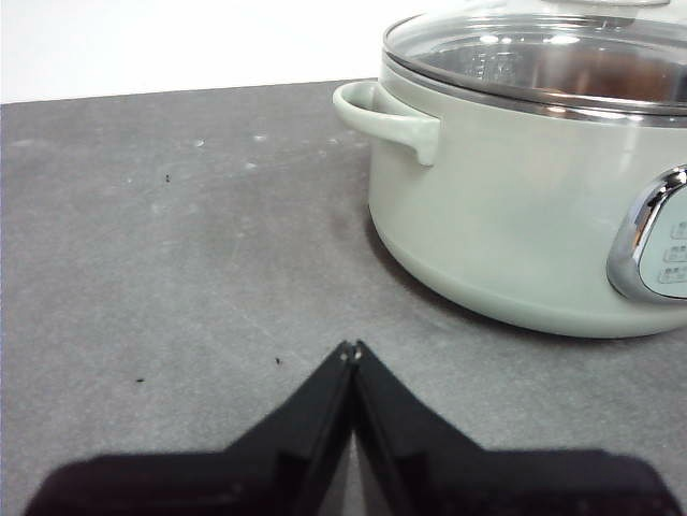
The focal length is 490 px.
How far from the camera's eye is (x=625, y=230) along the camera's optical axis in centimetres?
21.2

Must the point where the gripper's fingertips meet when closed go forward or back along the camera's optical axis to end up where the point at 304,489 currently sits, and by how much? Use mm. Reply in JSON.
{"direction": "back", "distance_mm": 62}

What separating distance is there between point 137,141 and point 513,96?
0.441 metres

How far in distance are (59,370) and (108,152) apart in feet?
1.014

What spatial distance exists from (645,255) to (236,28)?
0.608 m

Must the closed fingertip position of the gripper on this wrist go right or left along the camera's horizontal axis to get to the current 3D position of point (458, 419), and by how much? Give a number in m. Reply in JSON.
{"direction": "right", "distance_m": 0.053}

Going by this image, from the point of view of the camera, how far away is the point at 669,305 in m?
0.234

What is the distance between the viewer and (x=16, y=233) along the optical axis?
1.238 feet

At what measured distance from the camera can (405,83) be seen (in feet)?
0.822

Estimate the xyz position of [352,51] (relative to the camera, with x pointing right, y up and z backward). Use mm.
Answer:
(2, 303, -713)

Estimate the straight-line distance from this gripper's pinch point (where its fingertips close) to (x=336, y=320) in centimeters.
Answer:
16.4

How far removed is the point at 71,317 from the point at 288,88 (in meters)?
0.481

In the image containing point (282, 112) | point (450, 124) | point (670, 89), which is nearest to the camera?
point (450, 124)

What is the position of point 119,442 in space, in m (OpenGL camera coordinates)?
(-0.108, -0.086, -0.229)

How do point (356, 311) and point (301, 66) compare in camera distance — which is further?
point (301, 66)

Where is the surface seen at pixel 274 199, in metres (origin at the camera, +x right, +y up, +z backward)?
(-0.067, 0.052, -0.421)

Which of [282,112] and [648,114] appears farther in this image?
[282,112]

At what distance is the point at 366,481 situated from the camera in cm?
10.2

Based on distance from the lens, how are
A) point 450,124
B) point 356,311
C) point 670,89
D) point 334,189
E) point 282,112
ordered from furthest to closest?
point 282,112
point 334,189
point 670,89
point 356,311
point 450,124

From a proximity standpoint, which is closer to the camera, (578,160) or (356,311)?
(578,160)

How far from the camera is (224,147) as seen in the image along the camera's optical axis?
1.684 ft

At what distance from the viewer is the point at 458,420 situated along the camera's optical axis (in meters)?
0.238

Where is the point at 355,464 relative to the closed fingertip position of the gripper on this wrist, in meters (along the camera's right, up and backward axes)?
(0.002, -0.065, -0.087)

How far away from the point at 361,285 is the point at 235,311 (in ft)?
0.271

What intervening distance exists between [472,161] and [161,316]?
0.669ft

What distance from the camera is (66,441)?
22.9cm

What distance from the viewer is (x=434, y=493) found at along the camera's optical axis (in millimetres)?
53
